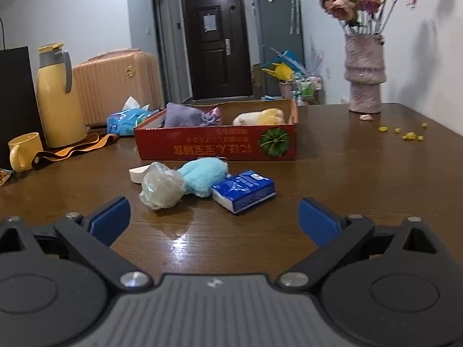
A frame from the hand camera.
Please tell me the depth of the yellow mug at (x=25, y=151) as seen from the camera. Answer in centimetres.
roughly 55.7 centimetres
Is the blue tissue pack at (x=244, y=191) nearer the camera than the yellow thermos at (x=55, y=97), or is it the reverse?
the blue tissue pack
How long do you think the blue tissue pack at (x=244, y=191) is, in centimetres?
roughly 8.1 centimetres
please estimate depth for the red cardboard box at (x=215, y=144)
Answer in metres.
roughly 0.515 metres
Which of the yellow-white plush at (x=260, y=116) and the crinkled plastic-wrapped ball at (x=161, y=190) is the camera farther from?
the yellow-white plush
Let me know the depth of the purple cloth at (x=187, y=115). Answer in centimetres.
roughly 65.1 centimetres
